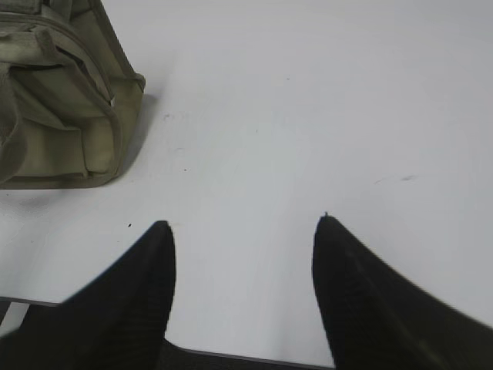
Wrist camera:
<question>Describe the move, relative to the hand, that would put the fingertips at the zipper at pixel 12,18. [cm]</question>
<answer>Left 19.7 cm; up 5.7 cm; forward 26.3 cm.</answer>
